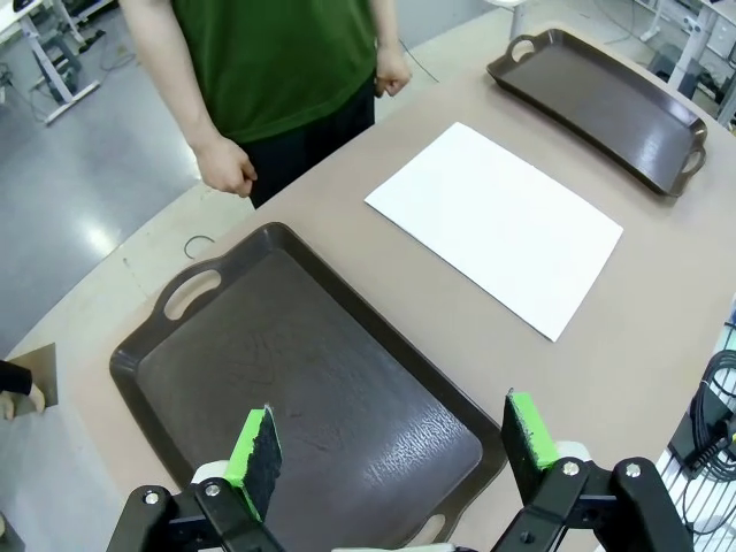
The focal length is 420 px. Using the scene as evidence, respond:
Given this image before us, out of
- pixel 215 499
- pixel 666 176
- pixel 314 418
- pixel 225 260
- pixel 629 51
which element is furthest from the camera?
pixel 629 51

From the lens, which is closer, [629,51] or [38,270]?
[38,270]

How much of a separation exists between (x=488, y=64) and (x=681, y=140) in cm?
39.1

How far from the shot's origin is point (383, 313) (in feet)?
1.552

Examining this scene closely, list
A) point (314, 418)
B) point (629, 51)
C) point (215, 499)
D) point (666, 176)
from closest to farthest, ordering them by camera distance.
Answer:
point (215, 499), point (314, 418), point (666, 176), point (629, 51)

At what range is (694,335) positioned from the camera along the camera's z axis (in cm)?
43.0

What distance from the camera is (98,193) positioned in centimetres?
172.3

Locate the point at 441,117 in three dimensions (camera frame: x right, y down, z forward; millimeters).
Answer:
(116, -256, 610)

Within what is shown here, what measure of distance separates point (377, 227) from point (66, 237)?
1840 mm

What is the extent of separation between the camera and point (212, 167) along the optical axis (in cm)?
61.4

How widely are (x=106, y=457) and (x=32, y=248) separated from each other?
73.83 inches

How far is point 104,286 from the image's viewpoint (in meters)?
1.504

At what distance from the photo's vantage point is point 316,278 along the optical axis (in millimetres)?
487

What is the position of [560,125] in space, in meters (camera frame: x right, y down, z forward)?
(0.315, -0.253, 0.594)

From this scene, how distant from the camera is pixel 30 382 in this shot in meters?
1.236

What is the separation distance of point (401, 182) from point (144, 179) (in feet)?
5.399

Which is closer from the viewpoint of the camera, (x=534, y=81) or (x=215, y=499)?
(x=215, y=499)

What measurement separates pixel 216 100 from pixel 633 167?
660 mm

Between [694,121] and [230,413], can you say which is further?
[694,121]

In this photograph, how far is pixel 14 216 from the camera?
68.39 inches

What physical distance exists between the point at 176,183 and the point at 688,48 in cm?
243.0

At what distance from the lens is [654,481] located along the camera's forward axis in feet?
0.263

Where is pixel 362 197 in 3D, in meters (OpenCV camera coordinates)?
(-0.006, -0.112, 0.548)
